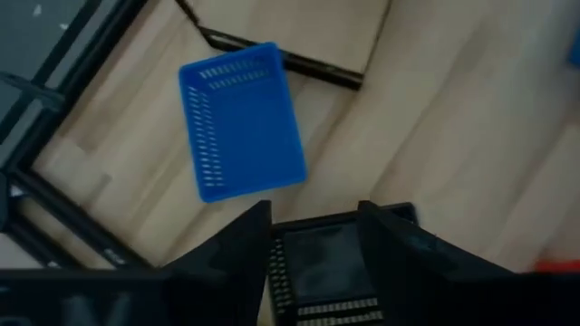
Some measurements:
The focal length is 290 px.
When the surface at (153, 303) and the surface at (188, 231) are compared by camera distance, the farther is the surface at (188, 231).
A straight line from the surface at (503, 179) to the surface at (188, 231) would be 362 mm long.
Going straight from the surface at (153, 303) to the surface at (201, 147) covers 297 mm.
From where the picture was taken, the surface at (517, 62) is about 328 mm away.
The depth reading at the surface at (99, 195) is 365 mm.
